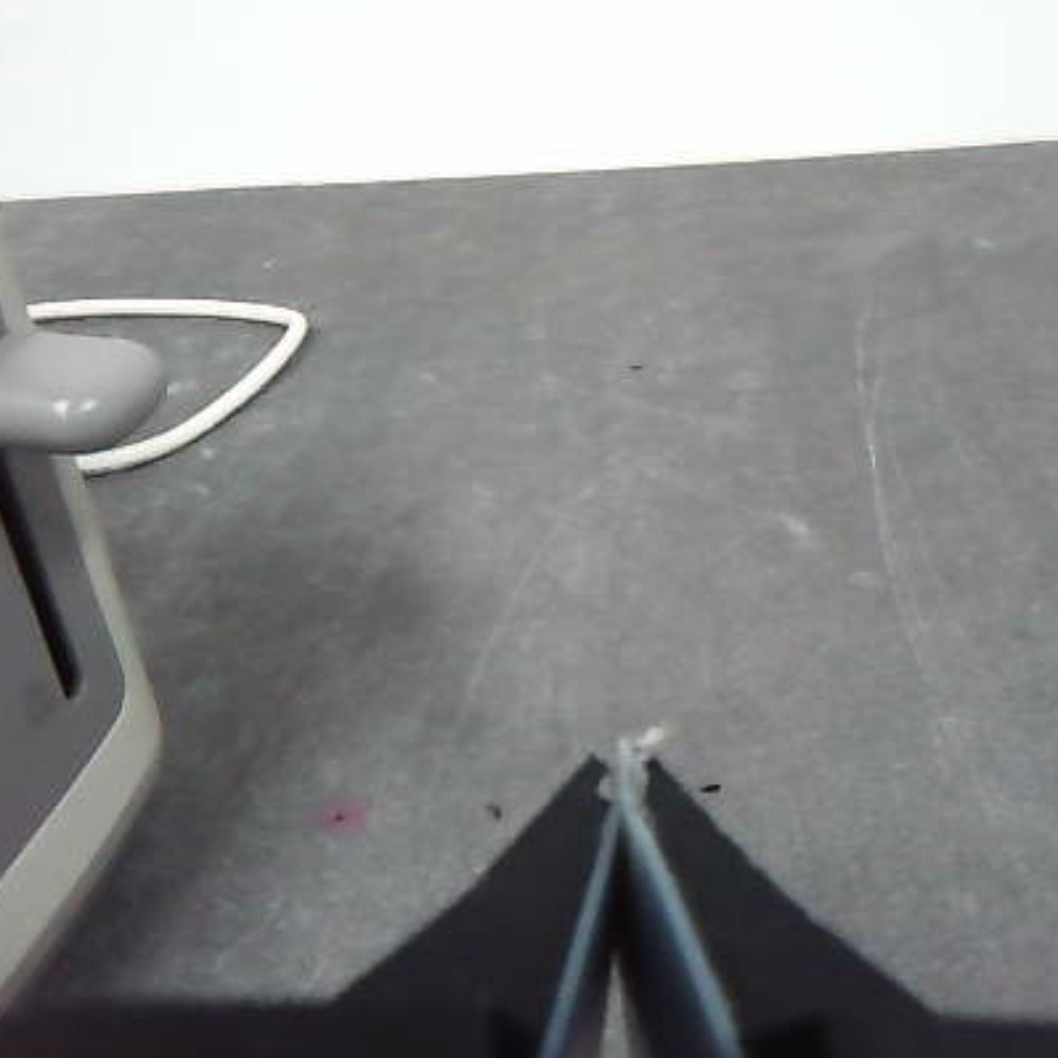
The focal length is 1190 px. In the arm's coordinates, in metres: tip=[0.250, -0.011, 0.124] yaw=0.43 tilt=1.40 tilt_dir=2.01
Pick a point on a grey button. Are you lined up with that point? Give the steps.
Grey button: pixel (51, 391)
Going straight down, the gripper lands: below the picture
Gap right in the picture: about -0.096 m
Gap up in the picture: about 0.078 m
Picture right, in the arm's axes = (cos(yaw), sin(yaw)) = (cos(0.43), sin(0.43)) = (0.909, 0.417)
Picture up, in the arm's axes = (-sin(yaw), cos(yaw)) = (-0.417, 0.909)
Move = gap right * picture right + gap up * picture up = -0.096 * (0.909, 0.417) + 0.078 * (-0.417, 0.909) = (-0.120, 0.031) m
Target = tip + move = (0.250, -0.011) + (-0.120, 0.031) = (0.130, 0.020) m
Distance to move = sqrt((-0.120)^2 + 0.031^2) = 0.124 m
Lined up (within 0.02 m)? 0.124 >= 0.02, so no
